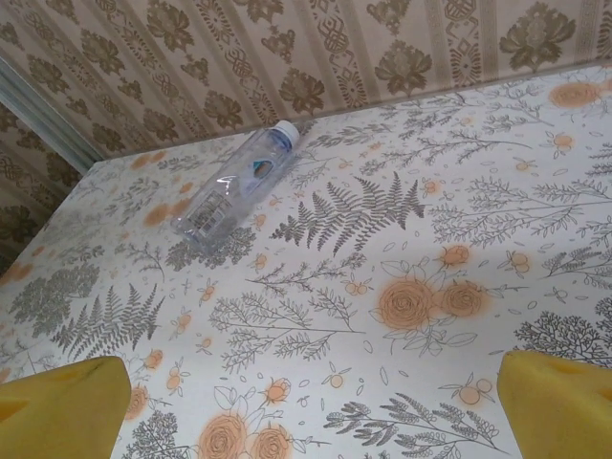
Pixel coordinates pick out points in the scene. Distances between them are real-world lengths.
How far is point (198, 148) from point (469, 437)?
1.701 feet

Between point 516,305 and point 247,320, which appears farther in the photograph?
point 247,320

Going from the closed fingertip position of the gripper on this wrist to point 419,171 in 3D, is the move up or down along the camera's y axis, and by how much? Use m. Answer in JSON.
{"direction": "up", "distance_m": 0.093}

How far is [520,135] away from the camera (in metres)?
0.35

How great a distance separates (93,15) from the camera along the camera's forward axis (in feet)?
1.67

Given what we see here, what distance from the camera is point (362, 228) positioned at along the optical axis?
0.35 m

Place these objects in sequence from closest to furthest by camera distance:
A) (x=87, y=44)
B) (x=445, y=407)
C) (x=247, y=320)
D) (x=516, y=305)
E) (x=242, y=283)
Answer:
(x=445, y=407)
(x=516, y=305)
(x=247, y=320)
(x=242, y=283)
(x=87, y=44)

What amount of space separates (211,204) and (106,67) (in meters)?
0.37

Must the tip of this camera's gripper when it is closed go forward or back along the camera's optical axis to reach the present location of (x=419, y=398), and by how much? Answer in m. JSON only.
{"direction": "forward", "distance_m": 0.149}

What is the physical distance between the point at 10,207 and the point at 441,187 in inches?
27.96

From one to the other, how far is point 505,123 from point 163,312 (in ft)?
1.29

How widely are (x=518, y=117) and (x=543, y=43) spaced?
0.11 meters

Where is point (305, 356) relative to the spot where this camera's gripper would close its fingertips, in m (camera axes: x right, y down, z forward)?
(-0.004, 0.064, 0.200)

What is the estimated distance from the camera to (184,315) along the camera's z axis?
0.37 metres

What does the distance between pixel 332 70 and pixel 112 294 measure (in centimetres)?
39.0

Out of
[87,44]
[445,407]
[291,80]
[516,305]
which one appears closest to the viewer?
[445,407]

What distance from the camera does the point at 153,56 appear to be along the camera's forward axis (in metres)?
0.54

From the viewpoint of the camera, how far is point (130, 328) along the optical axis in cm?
38.9

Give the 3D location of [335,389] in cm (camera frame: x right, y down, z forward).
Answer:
(1.9, 11.5, 26.7)

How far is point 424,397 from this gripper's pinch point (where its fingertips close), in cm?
18.1

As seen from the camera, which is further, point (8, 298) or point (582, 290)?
point (8, 298)

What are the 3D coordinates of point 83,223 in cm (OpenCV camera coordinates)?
(-35.3, -0.9, 58.0)

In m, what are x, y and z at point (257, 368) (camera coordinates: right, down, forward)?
(-0.041, 0.113, 0.302)

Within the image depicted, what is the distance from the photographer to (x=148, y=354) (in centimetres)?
35.8

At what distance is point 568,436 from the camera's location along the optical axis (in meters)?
0.07

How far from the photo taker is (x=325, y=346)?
291 mm

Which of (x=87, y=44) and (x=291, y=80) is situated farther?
(x=87, y=44)
